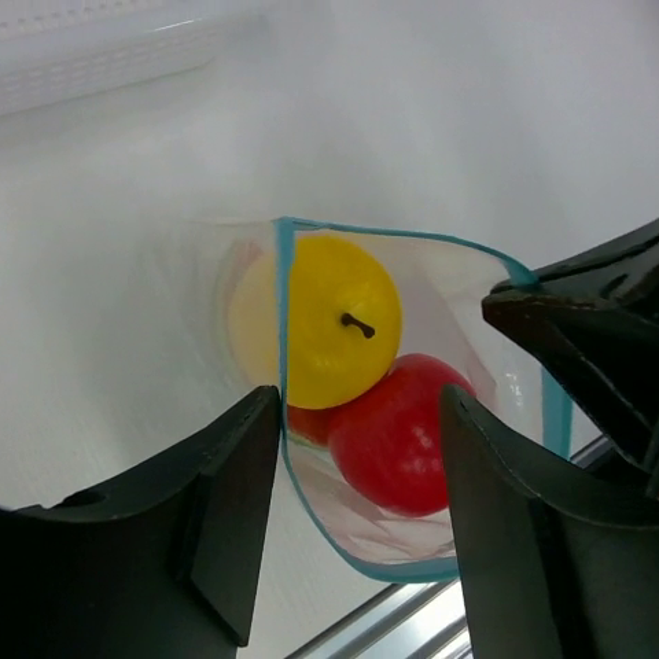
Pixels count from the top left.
Prompt: Determine whether the red fruit at [385, 435] is positioned to the right of the gripper in the frame.
Response: yes

Prompt: How far in the gripper's pointing direction does the red fruit at [385, 435] lie beyond the fingertips? Answer in m. Tell me briefly.
Response: Roughly 0.036 m.

Prompt: What's the approach distance from the fingertips to the yellow fruit at [345, 312]? Answer in m. Answer in a sentence.
Response: It's 0.070 m.

Prompt: How far to the left or right of where the gripper is pointing is the yellow fruit at [345, 312]? Answer in m. Tell me briefly.
Response: Maybe 0.005 m left.

